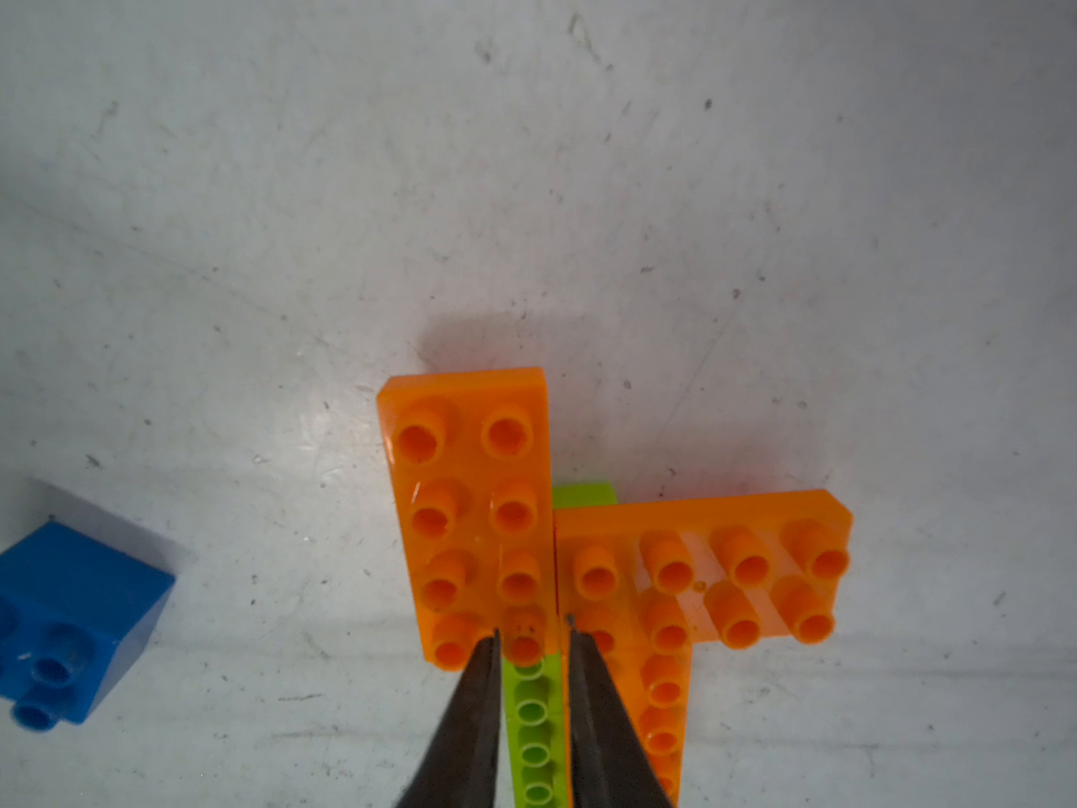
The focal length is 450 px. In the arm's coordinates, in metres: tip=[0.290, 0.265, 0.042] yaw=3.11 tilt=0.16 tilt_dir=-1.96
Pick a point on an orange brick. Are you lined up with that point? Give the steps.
Orange brick: at (465, 425)
Where the gripper would land: (542, 641)
Gap right in the image ≈ -0.016 m
Gap up in the image ≈ 0.048 m
Image right, in the arm's axes = (cos(yaw), sin(yaw)) = (cos(3.11), sin(3.11)) = (-1.000, 0.032)
Image up, in the arm's axes = (-sin(yaw), cos(yaw)) = (-0.032, -1.000)
Move = gap right × image right + gap up × image up = -0.016 × (-1.000, 0.032) + 0.048 × (-0.032, -1.000) = (0.014, -0.049) m
Target = tip + move = (0.290, 0.265) + (0.014, -0.049) = (0.304, 0.216) m
Length of the move = √(0.014² + (-0.049)²) = 0.051 m
Lined up (within 0.02 m)? 0.051 ≥ 0.02, so no
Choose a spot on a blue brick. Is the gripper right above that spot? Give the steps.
Blue brick: at (61, 607)
Where the gripper would land: (542, 641)
Gap right in the image ≈ -0.106 m
Gap up in the image ≈ 0.006 m
Image right, in the arm's axes = (cos(yaw), sin(yaw)) = (cos(3.11), sin(3.11)) = (-1.000, 0.032)
Image up, in the arm's axes = (-sin(yaw), cos(yaw)) = (-0.032, -1.000)
Move = gap right × image right + gap up × image up = -0.106 × (-1.000, 0.032) + 0.006 × (-0.032, -1.000) = (0.106, -0.009) m
Target = tip + move = (0.290, 0.265) + (0.106, -0.009) = (0.396, 0.256) m
Length of the move = √(0.106² + (-0.009)²) = 0.106 m
Lined up (within 0.02 m)? 0.106 ≥ 0.02, so no
